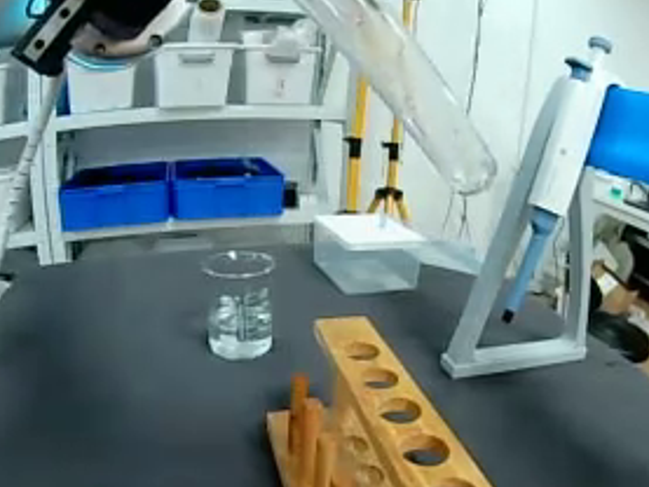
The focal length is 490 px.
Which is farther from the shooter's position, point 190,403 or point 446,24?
point 446,24

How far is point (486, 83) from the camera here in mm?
2608

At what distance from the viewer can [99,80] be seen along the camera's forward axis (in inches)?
63.64

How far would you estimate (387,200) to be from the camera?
7.002 feet

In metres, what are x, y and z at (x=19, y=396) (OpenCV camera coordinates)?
(-0.262, 0.115, 0.349)

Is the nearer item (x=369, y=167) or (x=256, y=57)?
(x=256, y=57)

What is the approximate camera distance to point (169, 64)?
5.242ft

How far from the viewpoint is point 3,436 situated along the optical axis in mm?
298

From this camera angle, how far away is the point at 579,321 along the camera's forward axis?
1.451 ft

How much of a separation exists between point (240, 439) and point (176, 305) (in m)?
0.247

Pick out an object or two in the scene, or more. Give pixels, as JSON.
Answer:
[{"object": "clear test tube", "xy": [359, 24]}]

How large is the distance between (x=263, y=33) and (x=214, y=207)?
2.189 feet

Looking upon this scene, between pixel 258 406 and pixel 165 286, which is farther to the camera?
pixel 165 286

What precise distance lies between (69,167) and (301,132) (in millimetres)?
1101

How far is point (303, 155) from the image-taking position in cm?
243.7

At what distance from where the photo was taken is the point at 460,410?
0.364 meters

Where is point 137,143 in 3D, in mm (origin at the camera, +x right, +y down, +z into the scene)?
(-869, -494, 2180)

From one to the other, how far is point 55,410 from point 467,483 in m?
0.321
